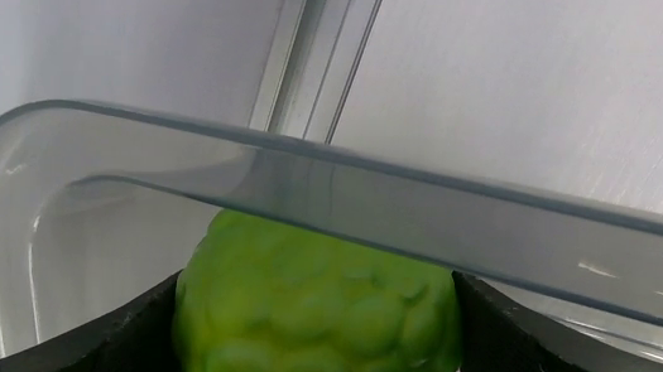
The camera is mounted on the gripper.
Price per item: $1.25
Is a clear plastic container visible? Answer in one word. Yes
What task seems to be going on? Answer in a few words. Moving a bumpy green object
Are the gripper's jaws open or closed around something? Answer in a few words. Closed around an object
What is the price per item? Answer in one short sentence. The price per item is $1.25.
